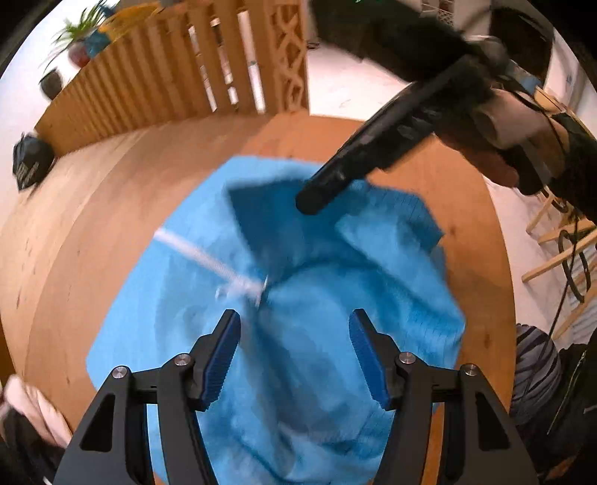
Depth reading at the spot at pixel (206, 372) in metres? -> 0.07 m
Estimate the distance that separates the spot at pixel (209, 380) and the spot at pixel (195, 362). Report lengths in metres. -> 0.01 m
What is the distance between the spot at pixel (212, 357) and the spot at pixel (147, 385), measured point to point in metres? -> 0.03 m
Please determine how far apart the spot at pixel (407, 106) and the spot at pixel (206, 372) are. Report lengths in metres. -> 0.12 m
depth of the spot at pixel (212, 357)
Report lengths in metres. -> 0.08 m
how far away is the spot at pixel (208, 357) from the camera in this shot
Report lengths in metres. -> 0.08 m
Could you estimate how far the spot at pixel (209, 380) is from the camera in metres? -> 0.07 m
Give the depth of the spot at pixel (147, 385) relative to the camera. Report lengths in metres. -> 0.06 m
